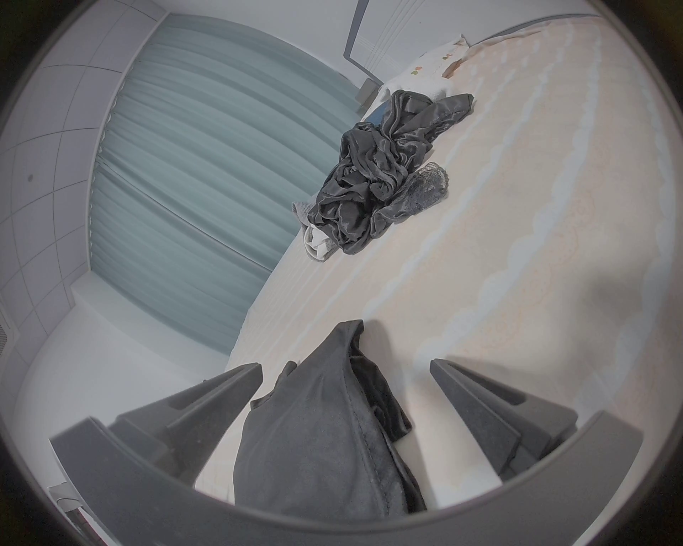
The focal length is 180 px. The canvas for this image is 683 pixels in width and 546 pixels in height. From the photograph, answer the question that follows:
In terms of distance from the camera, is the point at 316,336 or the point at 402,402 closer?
the point at 402,402

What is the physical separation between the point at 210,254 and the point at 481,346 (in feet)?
6.33

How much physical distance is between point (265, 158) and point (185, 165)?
0.70 meters

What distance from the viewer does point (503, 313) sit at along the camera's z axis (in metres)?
0.08

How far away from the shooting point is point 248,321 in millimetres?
1095

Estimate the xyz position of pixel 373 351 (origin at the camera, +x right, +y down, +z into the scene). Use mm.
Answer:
(27, 63, 142)

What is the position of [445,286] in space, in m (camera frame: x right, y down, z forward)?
(0.072, 0.009, 0.117)

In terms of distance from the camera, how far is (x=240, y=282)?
1.69 m

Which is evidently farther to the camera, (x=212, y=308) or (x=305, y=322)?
(x=212, y=308)

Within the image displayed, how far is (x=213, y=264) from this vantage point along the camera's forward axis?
1552mm

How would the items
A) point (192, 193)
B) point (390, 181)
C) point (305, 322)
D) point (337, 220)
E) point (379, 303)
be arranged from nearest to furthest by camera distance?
1. point (379, 303)
2. point (390, 181)
3. point (337, 220)
4. point (305, 322)
5. point (192, 193)

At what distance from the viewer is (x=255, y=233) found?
147.2 cm

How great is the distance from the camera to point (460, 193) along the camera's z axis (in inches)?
5.62

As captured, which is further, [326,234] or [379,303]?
[326,234]

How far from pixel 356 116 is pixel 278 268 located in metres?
1.24

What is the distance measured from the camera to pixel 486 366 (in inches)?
2.78

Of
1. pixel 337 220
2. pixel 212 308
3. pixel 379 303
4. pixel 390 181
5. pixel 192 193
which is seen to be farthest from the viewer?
pixel 212 308

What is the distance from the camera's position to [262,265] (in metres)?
1.62

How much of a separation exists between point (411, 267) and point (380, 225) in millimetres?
85

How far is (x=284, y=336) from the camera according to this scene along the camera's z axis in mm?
355

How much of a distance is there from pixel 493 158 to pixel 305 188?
1410 millimetres

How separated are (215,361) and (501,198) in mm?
2898

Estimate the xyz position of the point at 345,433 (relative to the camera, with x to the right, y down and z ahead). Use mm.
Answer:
(3, 102, 95)
